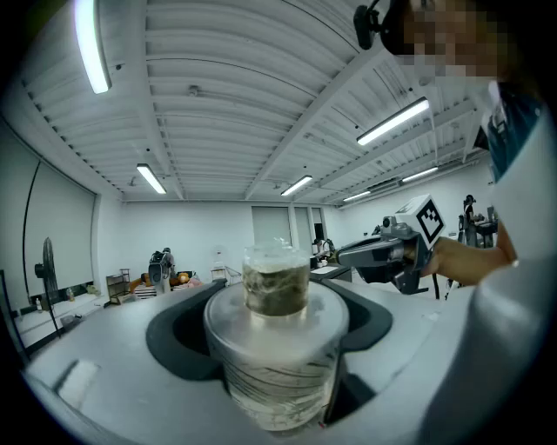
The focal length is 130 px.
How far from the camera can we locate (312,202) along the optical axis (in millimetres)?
5671

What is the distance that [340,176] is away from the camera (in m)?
3.259

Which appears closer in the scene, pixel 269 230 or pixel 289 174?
pixel 289 174

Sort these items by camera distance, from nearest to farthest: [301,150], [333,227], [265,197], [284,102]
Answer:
[284,102], [301,150], [265,197], [333,227]

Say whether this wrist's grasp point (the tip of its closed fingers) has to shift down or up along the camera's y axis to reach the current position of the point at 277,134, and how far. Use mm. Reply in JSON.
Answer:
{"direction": "up", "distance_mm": 1447}

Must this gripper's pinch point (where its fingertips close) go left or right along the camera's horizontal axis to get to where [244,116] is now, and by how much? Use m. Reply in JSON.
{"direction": "left", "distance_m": 0.438}

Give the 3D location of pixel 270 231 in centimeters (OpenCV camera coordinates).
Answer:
(-23.5, 36.0, 477.9)

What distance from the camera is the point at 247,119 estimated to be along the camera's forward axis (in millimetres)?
1500

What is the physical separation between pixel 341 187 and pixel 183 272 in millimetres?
5930

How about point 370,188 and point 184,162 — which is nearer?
point 184,162

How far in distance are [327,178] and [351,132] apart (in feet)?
5.989

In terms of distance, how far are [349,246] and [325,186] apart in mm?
4501

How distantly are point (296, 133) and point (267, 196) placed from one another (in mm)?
3061

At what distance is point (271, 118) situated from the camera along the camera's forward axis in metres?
1.545

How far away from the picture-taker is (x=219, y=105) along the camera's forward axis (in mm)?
1200

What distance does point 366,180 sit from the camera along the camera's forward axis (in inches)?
160.16

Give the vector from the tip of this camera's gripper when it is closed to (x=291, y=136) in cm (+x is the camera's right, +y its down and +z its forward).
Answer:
(22.2, -134.2, 164.7)

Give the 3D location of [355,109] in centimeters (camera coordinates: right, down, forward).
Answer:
(112.7, -161.9, 136.4)

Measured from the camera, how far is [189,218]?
3.519 m

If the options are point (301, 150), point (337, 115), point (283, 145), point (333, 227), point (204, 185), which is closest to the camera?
point (337, 115)

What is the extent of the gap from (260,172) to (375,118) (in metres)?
2.466

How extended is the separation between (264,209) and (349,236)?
4.657m

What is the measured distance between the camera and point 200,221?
3.663 meters

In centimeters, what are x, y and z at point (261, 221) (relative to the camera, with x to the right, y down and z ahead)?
(-54.4, -2.3, 469.3)

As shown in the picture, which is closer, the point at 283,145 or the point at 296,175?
the point at 283,145

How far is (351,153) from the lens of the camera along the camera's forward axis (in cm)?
249.6

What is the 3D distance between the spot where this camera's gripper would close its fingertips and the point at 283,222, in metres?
5.024
